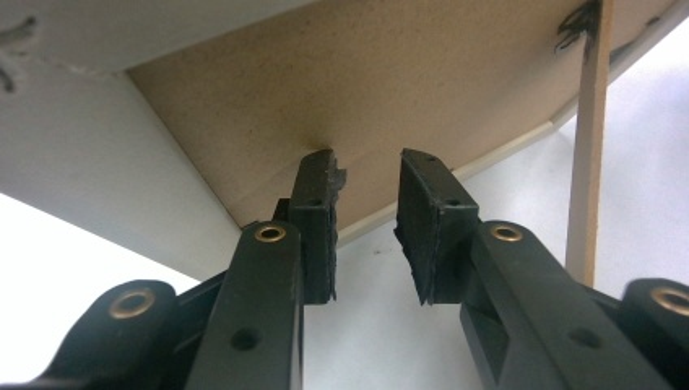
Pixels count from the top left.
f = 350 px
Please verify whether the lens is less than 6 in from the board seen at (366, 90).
Yes.
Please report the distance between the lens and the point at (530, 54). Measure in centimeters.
16.0
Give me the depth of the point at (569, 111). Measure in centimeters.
24.9
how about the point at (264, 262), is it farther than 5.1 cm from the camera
Yes.
